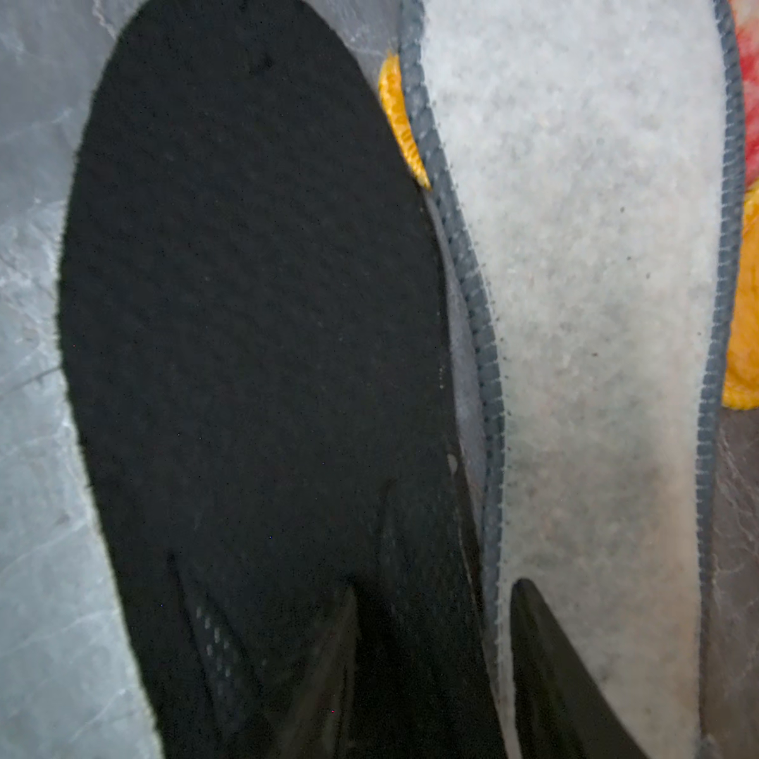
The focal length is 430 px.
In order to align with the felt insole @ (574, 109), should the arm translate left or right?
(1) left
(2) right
(2)
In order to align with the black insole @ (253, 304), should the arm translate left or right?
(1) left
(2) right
(1)
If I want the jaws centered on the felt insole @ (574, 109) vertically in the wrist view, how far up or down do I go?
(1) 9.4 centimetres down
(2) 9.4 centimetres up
(2)
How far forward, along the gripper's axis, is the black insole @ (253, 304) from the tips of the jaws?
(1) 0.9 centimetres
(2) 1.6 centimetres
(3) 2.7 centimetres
(3)
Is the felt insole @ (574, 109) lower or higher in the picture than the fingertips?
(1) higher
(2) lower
(1)
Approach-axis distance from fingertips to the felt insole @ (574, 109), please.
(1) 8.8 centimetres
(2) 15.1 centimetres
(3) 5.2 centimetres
(3)
